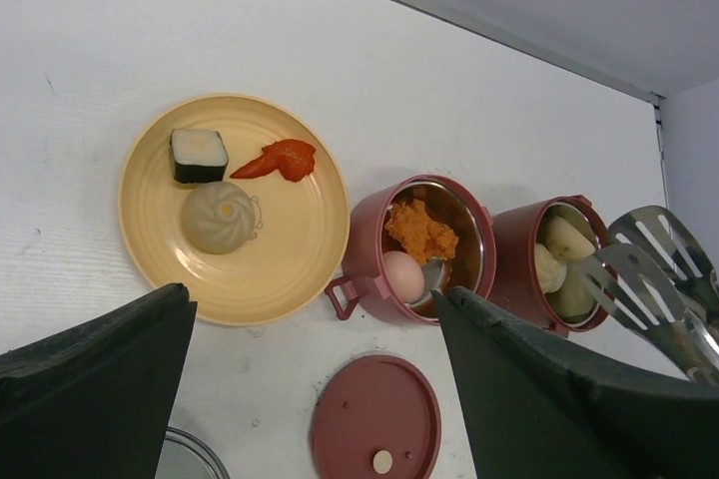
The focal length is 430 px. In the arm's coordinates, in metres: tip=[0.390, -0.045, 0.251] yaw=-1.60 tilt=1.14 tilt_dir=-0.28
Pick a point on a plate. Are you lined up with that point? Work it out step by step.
Plate: at (253, 284)
Spot straight below the gripper: (191, 312)
Error right in the picture ≈ 0.051 m
Error up in the picture ≈ 0.026 m
Picture right, in the arm's axes = (cos(yaw), sin(yaw)) = (cos(-1.60), sin(-1.60)) = (-0.029, -1.000)
Picture up, in the arm's axes = (-sin(yaw), cos(yaw)) = (1.000, -0.029)
Move = error right · picture right + error up · picture up = 0.051 · (-0.029, -1.000) + 0.026 · (1.000, -0.029) = (0.025, -0.052) m
New position = tip + move = (0.390, -0.045) + (0.025, -0.052) = (0.415, -0.097) m
Length of the move = √(0.025² + (-0.052)²) = 0.058 m
Lined up (within 0.02 m)? 0.058 ≥ 0.02, so no
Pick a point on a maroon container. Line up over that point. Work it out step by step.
Maroon container: at (517, 294)
Spot straight below the gripper: (191, 312)
Error right in the picture ≈ 0.300 m
Error up in the picture ≈ 0.021 m
Picture right, in the arm's axes = (cos(yaw), sin(yaw)) = (cos(-1.60), sin(-1.60)) = (-0.029, -1.000)
Picture up, in the arm's axes = (-sin(yaw), cos(yaw)) = (1.000, -0.029)
Move = error right · picture right + error up · picture up = 0.300 · (-0.029, -1.000) + 0.021 · (1.000, -0.029) = (0.012, -0.301) m
New position = tip + move = (0.390, -0.045) + (0.012, -0.301) = (0.402, -0.346) m
Length of the move = √(0.012² + (-0.301)²) = 0.301 m
Lined up already (within 0.02 m)? 0.301 ≥ 0.02, so no
